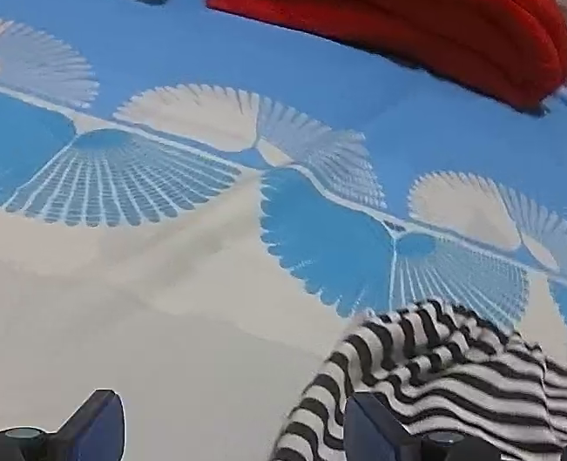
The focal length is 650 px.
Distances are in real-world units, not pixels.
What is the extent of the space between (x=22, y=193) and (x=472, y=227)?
0.421 meters

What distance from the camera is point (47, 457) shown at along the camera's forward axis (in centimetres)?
9.4

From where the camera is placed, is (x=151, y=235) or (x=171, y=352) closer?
(x=171, y=352)

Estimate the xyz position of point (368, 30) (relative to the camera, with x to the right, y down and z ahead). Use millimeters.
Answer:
(127, -291, 908)

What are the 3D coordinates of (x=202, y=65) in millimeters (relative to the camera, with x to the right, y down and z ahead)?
(-91, -188, 717)

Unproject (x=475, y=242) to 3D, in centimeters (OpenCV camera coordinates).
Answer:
(18.5, 1.1, 60.5)

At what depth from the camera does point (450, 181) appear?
690mm

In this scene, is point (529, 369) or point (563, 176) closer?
point (529, 369)

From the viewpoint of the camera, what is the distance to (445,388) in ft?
1.166

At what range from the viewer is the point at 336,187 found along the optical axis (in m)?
0.591

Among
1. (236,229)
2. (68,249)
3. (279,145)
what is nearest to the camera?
(68,249)

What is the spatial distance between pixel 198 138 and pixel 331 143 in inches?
5.85

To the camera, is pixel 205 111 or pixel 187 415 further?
pixel 205 111

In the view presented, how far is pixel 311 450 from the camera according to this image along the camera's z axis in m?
0.317

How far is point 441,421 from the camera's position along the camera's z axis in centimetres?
33.7

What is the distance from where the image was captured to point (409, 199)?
2.050ft

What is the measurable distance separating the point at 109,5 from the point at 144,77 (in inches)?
8.15

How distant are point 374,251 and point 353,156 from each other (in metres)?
0.151

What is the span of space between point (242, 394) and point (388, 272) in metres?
0.194

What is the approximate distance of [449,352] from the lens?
37.1cm

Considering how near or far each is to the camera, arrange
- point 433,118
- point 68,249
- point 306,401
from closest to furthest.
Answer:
point 306,401
point 68,249
point 433,118

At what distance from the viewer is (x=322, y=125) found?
685mm

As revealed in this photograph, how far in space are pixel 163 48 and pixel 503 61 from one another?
511 mm
